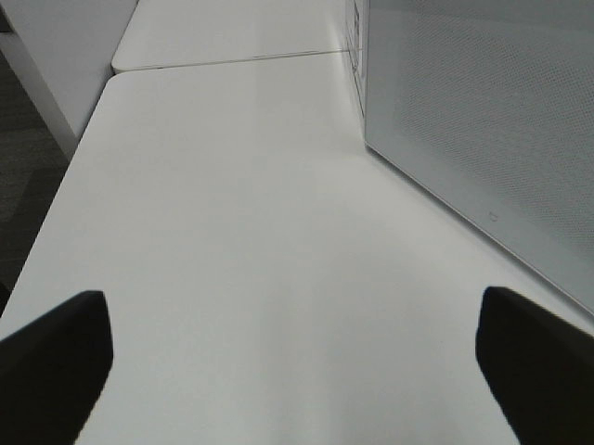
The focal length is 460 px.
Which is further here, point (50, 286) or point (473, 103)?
point (50, 286)

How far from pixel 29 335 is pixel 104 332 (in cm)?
2.6

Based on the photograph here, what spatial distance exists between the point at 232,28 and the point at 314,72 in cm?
20.5

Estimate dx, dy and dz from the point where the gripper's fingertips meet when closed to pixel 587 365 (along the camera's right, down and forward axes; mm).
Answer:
(52, -3, -39)

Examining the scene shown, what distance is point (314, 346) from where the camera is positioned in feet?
1.235

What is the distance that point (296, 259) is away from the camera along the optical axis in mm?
438

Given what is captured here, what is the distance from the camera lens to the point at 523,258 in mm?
406

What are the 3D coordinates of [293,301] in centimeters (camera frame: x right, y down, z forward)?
(-0.1, 8.8, 40.6)

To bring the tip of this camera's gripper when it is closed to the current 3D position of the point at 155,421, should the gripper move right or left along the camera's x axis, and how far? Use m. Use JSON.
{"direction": "left", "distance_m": 0.105}

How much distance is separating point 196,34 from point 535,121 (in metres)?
0.596

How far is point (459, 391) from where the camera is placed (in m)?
0.342

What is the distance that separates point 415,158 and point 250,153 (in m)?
0.195

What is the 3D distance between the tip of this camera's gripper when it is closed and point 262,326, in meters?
0.284

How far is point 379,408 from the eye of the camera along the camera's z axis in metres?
0.340

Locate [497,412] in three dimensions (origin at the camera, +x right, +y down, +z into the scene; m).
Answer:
(0.145, 0.150, 0.331)

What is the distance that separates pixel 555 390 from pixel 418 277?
0.328 metres

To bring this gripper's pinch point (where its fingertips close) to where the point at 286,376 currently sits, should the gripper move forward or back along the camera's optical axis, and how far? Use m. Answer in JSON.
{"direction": "forward", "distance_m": 0.241}

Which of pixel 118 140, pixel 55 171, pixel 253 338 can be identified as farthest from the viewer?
pixel 55 171

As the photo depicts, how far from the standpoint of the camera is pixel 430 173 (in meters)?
0.461

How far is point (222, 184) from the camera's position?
517 millimetres

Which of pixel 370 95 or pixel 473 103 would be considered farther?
pixel 370 95

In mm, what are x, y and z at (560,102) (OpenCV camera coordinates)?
(174, -66, 304)

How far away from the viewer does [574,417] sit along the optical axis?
85 millimetres

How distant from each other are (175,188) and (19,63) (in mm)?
233

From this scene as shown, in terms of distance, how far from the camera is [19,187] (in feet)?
4.885

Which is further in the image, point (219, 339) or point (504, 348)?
point (219, 339)

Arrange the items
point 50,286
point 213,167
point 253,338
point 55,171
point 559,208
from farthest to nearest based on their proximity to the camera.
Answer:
point 55,171
point 213,167
point 50,286
point 253,338
point 559,208
